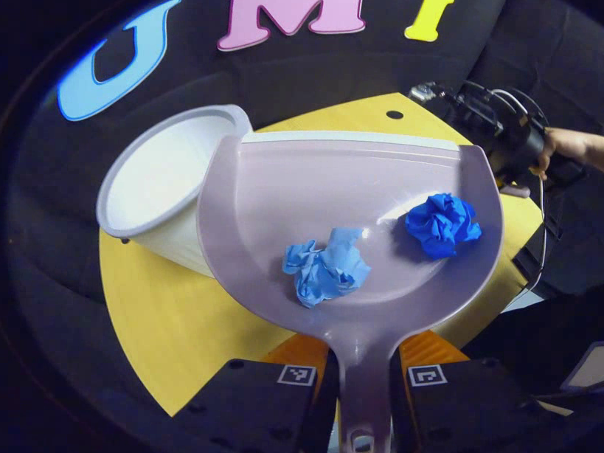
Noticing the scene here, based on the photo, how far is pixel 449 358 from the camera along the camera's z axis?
0.071 metres

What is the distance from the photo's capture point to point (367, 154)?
152mm

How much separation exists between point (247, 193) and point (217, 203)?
0.025m

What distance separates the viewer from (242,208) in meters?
0.160

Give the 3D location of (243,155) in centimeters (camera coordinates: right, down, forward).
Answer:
(-4.6, -5.9, 16.6)

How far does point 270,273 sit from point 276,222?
0.038 m

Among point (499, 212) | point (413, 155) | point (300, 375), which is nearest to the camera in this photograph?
point (300, 375)

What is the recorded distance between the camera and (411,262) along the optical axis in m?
0.136

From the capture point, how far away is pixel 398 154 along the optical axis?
0.149 metres

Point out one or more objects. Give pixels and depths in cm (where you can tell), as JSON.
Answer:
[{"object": "desk", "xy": [170, 316]}, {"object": "bin", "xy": [163, 183]}, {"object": "dustpan", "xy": [348, 205], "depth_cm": 15.2}]

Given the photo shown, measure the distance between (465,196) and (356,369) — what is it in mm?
146

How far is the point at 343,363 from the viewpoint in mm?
93

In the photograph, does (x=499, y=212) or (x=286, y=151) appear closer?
(x=499, y=212)

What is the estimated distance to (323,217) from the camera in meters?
0.154

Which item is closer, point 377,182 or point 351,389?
point 351,389

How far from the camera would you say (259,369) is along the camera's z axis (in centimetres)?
7.7

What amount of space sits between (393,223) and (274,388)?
128mm

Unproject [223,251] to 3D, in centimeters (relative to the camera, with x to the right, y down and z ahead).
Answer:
(-4.7, 1.6, 13.4)
